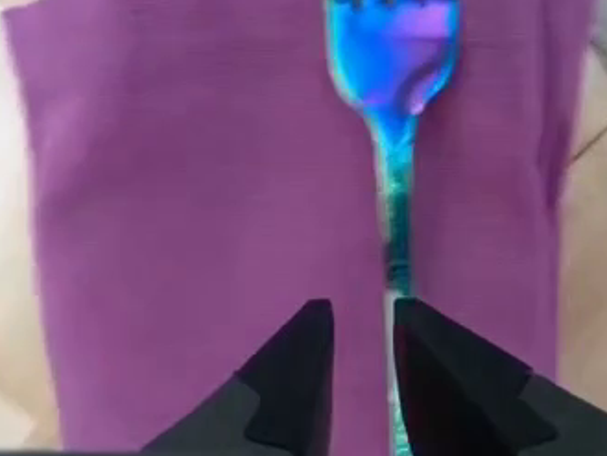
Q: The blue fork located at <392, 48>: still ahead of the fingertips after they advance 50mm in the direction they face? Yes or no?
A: No.
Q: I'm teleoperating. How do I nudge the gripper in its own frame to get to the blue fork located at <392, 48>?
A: 7mm to the right, 46mm up and 35mm forward.
